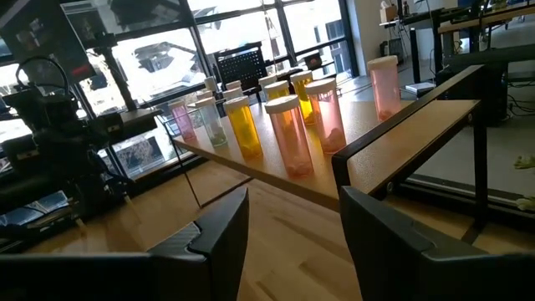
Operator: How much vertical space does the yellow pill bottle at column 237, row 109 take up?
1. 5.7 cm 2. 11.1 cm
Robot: 1
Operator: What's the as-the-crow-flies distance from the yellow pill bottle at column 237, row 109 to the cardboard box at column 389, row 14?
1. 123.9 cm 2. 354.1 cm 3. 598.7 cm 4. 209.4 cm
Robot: 2
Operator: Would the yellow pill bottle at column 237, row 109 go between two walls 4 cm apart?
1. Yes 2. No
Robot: 1
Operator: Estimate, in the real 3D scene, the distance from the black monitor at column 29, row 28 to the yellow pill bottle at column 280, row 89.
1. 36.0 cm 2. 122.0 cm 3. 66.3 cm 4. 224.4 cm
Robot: 2
